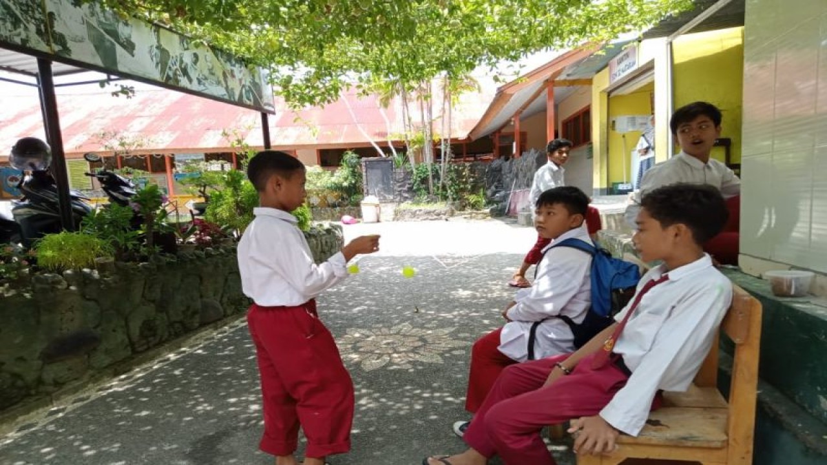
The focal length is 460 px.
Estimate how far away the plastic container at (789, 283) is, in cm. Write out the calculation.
Edge pixels: (763, 278), (814, 278)
Actual size ≈ 20.0 cm
Size in the image = 814 - 763 = 51 px
Distance = focal length * actual size / size in the image = 460 * 20.0 / 51 = 180.4 cm
